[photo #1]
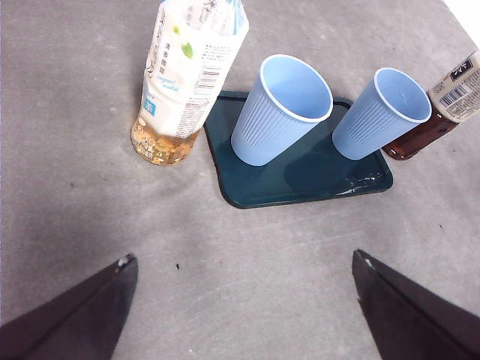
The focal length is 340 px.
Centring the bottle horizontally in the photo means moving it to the left.
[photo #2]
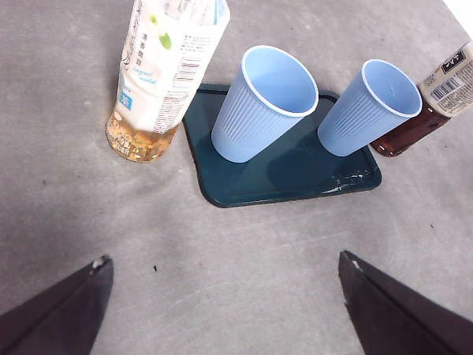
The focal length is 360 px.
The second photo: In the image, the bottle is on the right.
